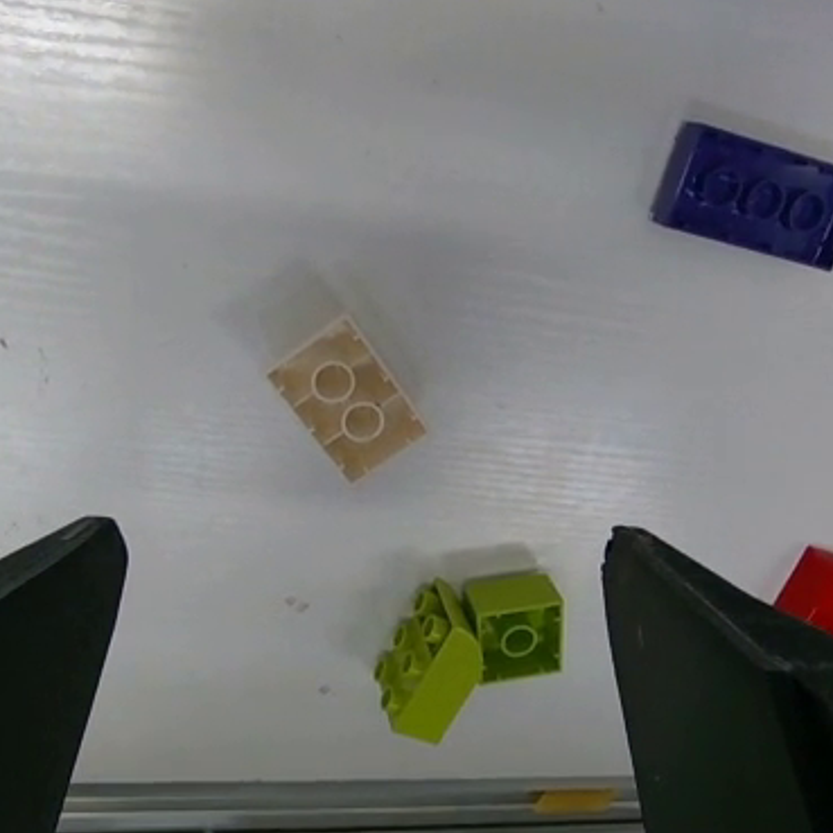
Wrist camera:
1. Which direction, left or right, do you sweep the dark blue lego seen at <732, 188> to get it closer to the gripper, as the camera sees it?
Left.
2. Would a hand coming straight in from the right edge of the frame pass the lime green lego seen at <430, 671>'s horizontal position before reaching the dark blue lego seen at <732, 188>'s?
No.
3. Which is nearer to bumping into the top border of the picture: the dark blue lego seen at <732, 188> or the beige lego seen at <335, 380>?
The dark blue lego.
